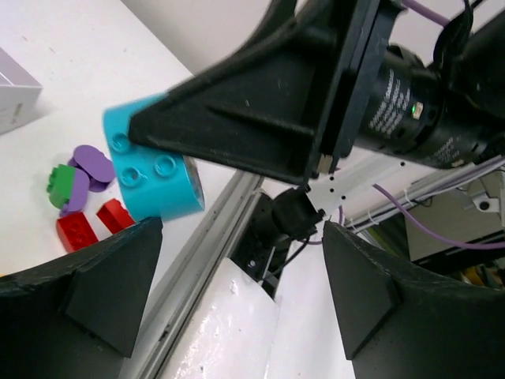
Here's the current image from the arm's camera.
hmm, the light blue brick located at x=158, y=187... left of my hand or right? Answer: The light blue brick located at x=158, y=187? left.
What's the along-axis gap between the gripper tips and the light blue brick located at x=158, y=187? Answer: Still 0.6 cm.
